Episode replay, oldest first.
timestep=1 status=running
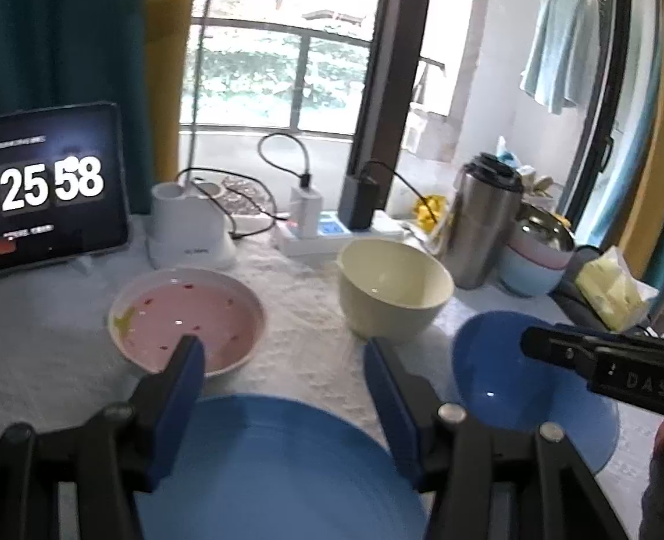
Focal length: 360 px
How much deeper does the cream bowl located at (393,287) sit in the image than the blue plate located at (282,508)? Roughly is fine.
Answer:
8 inches
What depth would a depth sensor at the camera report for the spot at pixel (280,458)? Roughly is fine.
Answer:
8 inches
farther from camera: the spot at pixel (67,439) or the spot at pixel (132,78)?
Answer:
The spot at pixel (132,78)
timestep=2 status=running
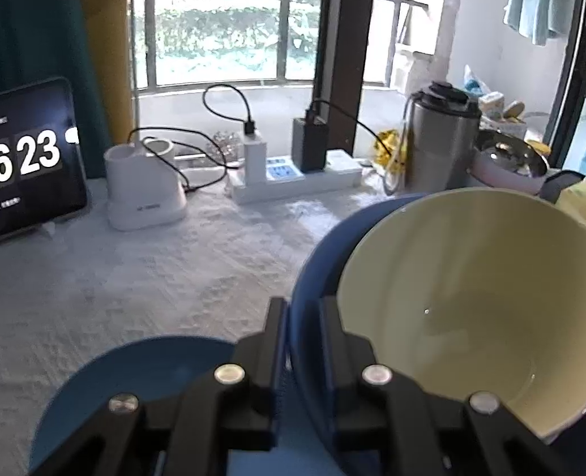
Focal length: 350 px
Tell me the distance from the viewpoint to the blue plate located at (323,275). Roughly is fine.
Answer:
5 inches
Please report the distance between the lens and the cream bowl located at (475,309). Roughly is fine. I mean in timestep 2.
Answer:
6 inches
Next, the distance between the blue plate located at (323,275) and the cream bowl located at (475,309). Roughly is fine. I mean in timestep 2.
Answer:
4 inches
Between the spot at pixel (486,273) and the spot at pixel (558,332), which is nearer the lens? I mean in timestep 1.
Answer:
The spot at pixel (558,332)
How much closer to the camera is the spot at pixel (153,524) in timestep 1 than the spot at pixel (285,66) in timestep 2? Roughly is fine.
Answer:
68 inches
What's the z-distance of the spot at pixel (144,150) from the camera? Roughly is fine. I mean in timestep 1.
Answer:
15 inches
